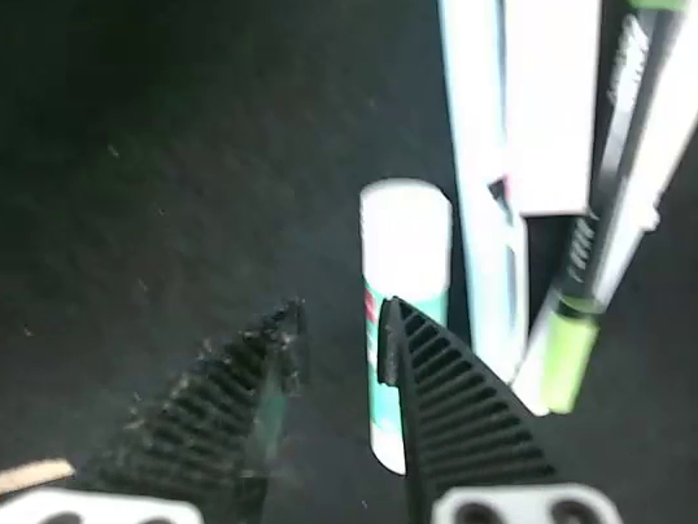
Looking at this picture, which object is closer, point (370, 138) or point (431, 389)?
point (431, 389)

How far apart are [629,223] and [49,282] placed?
0.523ft

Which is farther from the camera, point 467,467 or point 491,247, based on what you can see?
point 491,247

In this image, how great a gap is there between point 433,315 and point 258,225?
2.19 inches

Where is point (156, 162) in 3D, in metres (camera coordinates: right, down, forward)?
(-0.050, -0.026, 0.153)

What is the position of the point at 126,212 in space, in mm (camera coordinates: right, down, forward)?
(-60, -14, 160)

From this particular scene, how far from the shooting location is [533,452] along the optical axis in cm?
9.1

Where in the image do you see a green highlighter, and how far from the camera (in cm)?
(593,214), 14.5 cm

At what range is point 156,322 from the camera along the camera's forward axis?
17.7 centimetres

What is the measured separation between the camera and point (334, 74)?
140 millimetres

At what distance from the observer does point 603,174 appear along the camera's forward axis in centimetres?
14.0

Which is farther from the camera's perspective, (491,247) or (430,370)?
(491,247)

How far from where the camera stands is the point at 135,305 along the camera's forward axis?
0.572 ft

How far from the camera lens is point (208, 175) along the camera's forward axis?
0.154m

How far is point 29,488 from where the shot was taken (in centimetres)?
21.4

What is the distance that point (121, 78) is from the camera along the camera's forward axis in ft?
0.468

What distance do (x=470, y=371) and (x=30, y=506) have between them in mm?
71

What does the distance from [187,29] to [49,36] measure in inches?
1.31

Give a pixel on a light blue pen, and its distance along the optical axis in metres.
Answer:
(467, 135), 0.143 metres
